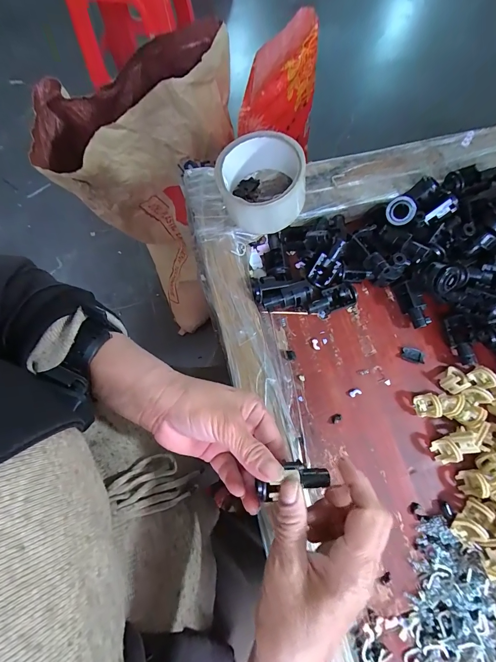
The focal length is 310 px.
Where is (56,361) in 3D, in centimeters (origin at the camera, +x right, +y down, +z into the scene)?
(-14.2, 2.2, 23.0)

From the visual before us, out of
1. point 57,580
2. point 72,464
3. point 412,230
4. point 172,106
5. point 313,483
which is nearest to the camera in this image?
point 57,580

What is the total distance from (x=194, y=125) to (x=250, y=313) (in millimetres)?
422

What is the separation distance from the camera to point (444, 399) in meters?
0.315

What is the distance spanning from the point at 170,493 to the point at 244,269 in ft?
0.759

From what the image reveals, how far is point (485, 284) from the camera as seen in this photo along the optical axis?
12.30 inches

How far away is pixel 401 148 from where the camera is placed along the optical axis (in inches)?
14.36

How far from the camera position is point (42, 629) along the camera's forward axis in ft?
0.402

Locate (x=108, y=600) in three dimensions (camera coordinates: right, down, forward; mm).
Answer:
(-71, 137, 158)

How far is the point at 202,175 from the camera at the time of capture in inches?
14.36

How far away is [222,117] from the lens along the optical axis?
0.563m

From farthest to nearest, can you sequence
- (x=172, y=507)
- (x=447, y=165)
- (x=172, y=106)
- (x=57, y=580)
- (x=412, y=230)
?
(x=172, y=106) → (x=447, y=165) → (x=412, y=230) → (x=172, y=507) → (x=57, y=580)

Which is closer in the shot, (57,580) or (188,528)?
(57,580)

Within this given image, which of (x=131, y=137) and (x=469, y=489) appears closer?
(x=469, y=489)

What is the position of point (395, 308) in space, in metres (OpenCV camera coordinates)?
(0.166, -0.026, 0.349)

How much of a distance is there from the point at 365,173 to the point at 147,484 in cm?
38.9

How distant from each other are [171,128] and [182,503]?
1.884 feet

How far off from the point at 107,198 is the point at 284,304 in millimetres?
510

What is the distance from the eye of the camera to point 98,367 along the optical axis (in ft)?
0.760

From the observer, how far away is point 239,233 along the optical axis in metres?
0.349

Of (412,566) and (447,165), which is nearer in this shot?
(412,566)

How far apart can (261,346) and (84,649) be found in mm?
231

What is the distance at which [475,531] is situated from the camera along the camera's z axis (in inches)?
10.86
